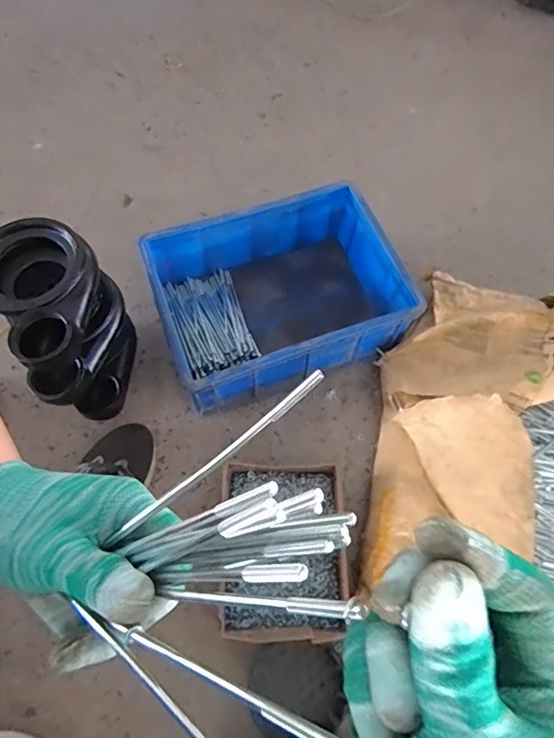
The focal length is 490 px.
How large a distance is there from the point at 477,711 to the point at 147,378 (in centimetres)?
77.0

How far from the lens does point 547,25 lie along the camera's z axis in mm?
1291

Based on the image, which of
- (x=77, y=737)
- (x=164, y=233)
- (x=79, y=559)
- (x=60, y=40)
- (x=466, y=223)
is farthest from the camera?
(x=60, y=40)

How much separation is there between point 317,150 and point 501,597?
3.588 feet

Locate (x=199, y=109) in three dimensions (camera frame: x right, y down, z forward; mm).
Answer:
(-177, -596, 1132)

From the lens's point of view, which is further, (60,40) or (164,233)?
(60,40)

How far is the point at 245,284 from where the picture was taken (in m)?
0.95

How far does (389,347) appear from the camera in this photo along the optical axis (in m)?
0.86

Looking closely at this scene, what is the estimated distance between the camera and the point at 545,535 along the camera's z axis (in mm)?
732

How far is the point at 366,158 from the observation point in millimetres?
1107

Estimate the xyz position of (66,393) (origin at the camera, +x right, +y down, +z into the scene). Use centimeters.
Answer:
(-28.4, 3.3, 66.5)

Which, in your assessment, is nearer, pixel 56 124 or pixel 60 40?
pixel 56 124

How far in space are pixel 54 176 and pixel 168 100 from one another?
0.32 metres

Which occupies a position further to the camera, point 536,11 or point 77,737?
point 536,11

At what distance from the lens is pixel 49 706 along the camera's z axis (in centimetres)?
65.4

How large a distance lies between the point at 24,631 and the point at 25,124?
3.219 feet

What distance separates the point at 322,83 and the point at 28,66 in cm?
71.1

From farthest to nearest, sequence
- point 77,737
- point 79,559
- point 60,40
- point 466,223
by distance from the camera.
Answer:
point 60,40
point 466,223
point 77,737
point 79,559

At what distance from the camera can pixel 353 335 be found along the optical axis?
30.45 inches

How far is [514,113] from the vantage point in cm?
121.6

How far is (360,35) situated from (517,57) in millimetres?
420

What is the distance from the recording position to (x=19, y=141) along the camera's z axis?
3.470 feet

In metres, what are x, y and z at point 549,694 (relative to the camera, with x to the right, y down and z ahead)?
(0.093, 0.111, 0.168)
